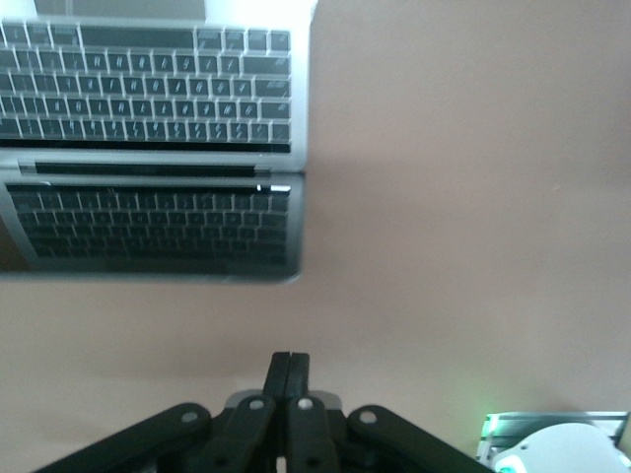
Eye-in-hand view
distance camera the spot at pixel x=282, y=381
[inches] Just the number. 5.3
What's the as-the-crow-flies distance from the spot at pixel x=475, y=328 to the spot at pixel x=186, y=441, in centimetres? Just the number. 41.4
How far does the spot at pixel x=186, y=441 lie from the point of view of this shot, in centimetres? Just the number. 10.3
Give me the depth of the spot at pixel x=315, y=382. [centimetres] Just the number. 47.2
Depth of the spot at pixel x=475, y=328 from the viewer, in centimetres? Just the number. 44.8
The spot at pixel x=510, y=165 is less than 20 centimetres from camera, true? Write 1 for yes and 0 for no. 0
